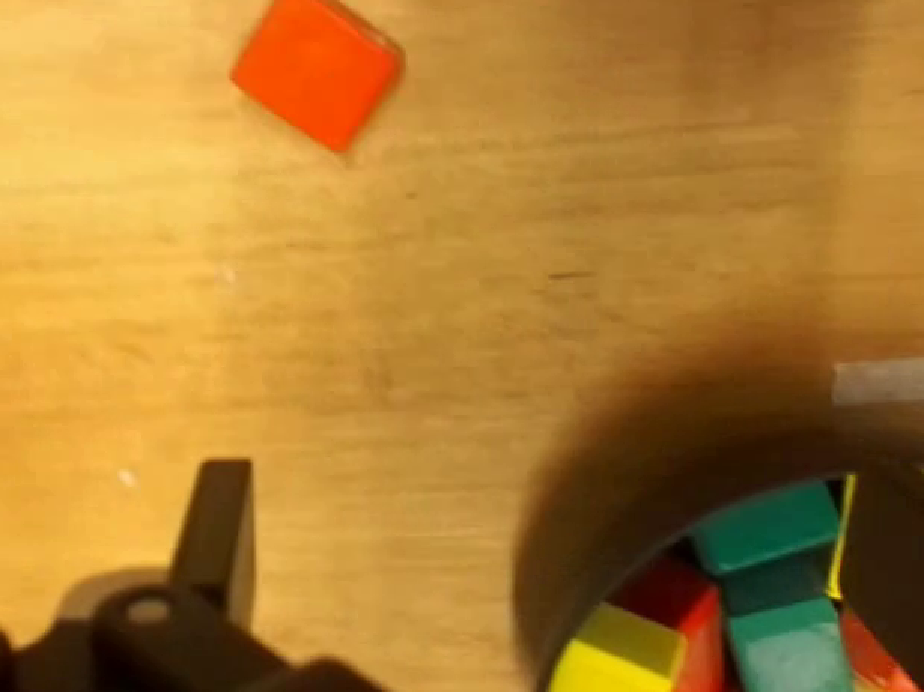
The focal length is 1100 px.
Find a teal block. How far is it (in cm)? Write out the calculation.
Location: (789, 653)
Edges: (739, 675), (843, 649)
Apparent size = √((843 − 739)² + (675 − 649)²) = 107 px
True size ≈ 2.7 cm
Depth = focal length × true size / apparent size = 1100 × 2.7 / 107 = 27.8 cm
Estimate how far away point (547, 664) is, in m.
0.28
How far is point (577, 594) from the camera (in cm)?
29.9
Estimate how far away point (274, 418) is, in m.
0.32
